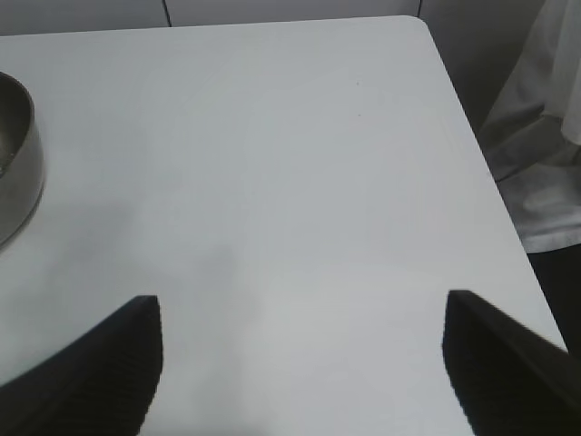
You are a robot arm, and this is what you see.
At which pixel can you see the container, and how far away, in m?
(17,173), 0.375 metres

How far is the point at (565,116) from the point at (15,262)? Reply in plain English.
Straight line: 0.560 metres.

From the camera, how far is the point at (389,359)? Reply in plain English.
Around 0.341 metres.

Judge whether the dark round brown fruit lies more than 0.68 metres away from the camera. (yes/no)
The camera can't see the dark round brown fruit from here.

